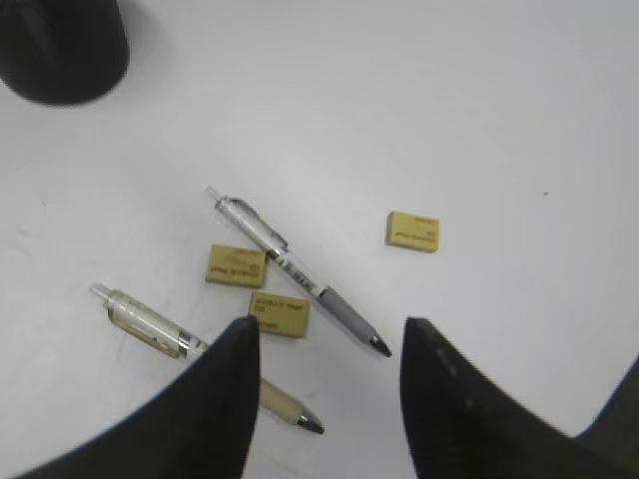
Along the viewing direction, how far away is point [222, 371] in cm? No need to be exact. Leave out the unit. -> 9
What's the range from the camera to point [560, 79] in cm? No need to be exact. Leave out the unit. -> 38
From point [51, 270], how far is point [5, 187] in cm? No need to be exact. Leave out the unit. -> 5
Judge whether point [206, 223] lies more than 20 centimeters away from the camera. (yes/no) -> yes
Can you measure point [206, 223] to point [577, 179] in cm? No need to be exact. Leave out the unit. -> 26
